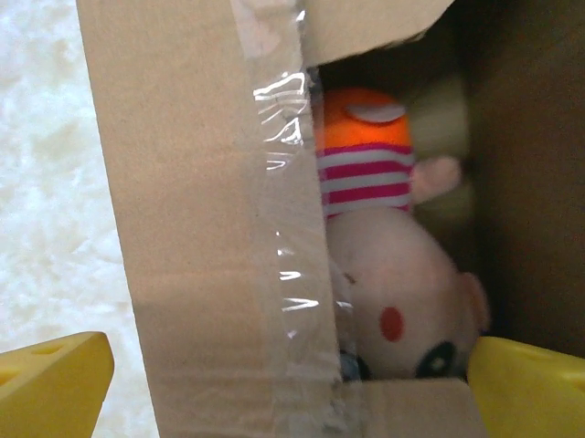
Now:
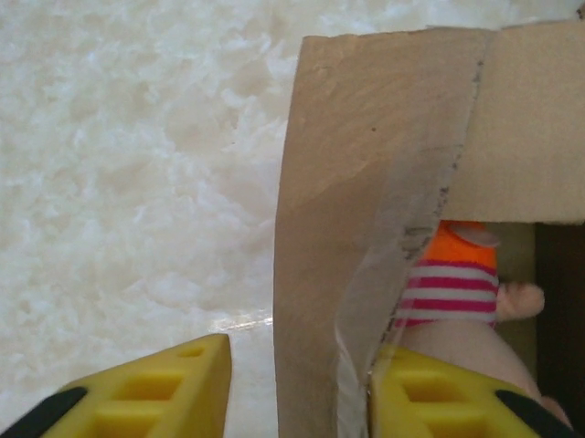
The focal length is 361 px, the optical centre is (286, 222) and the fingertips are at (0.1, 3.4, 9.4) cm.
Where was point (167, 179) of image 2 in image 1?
[97, 138]
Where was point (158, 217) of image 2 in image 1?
[96, 178]
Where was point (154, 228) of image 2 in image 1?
[93, 189]
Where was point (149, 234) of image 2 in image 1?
[89, 196]
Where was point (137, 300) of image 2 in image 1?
[87, 260]
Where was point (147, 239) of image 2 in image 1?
[88, 201]
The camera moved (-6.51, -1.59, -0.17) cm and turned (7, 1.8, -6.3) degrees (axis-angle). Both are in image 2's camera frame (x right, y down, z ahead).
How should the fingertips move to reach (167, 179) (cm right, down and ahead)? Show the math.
Same point in image 1: (97, 138)
Lens distortion: small
Without the rotation = (97, 138) rotated by (-7, -1.8, 6.3) degrees = (95, 162)
Shift in x = 95 - 167 = -72 px
Pixels from centre = 95 - 286 = -191 px
Depth = (focal length · move right - pixels from centre · move ahead) / shift = (361 · (-6.51) - (-191) · (-0.17)) / (-72) = (-2350.11 - 32.47) / (-72) = -2382.58 / (-72) = 33.1 cm
Right of the camera = (x - centre x) · depth / focal length = (167 - 286) · 33.1 / 361 = -10.9 cm
Down from the camera = (y - centre y) · depth / focal length = (179 - 222) · 33.1 / 361 = -3.9 cm
Offset = (right, down, depth) - fingertips = (-10.9, -3.9, 33.1) - (0.1, 3.4, 9.4) = (-11.0, -7.3, 23.7) cm
Between the fingers? no
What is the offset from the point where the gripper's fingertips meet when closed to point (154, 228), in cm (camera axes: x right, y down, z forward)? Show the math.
Same point in image 1: (93, 189)
Lens distortion: small
Without the rotation = (93, 189) rotated by (-7, -1.8, 6.3) degrees = (82, 211)
Shift in x = 82 - 154 = -72 px
Pixels from centre = 82 - 286 = -204 px
Depth = (focal length · move right - pixels from centre · move ahead) / shift = (361 · (-6.51) - (-204) · (-0.17)) / (-72) = (-2350.11 - 34.68) / (-72) = -2384.79 / (-72) = 33.1 cm
Right of the camera = (x - centre x) · depth / focal length = (154 - 286) · 33.1 / 361 = -12.1 cm
Down from the camera = (y - centre y) · depth / focal length = (228 - 222) · 33.1 / 361 = 0.6 cm
Offset = (right, down, depth) - fingertips = (-12.1, 0.6, 33.1) - (0.1, 3.4, 9.4) = (-12.2, -2.8, 23.7) cm
Between the fingers? no
